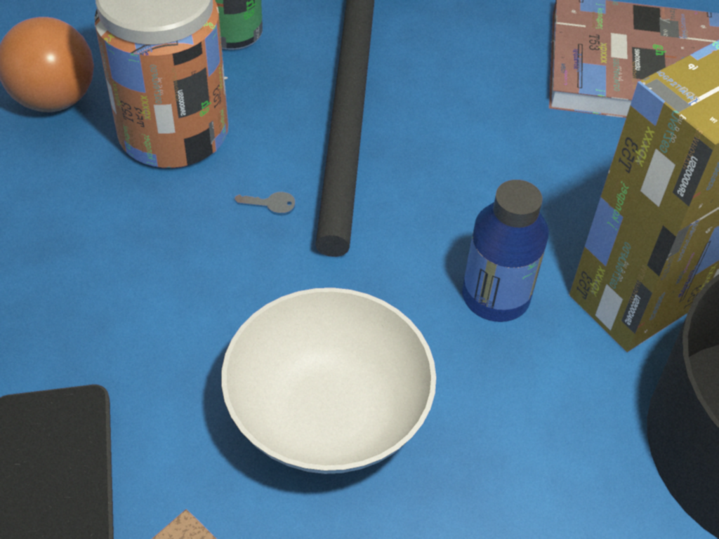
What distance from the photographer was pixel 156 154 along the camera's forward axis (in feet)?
2.652

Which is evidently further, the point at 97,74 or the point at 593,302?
the point at 97,74

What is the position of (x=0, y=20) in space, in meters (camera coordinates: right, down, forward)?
(-0.314, -0.218, 0.928)

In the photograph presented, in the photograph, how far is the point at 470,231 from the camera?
2.620 feet

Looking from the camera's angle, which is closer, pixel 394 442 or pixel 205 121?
pixel 394 442

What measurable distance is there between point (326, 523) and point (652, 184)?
28.5 centimetres

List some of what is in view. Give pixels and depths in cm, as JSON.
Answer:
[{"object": "bottle", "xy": [505, 253], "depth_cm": 69.0}, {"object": "bowl", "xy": [328, 380], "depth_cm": 70.9}]

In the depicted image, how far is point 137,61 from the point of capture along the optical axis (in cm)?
73.7

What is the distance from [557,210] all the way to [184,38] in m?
0.307

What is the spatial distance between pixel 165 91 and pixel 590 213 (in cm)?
33.2

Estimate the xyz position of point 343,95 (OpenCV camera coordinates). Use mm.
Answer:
(-13, -139, 849)

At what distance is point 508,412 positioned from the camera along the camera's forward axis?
70.3cm

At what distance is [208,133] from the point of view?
811mm

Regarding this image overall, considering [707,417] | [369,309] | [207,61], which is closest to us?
[707,417]

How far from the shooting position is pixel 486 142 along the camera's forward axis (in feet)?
2.812

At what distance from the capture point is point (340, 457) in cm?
66.8

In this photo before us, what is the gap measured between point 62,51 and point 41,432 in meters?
0.305

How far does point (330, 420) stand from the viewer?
0.690 metres
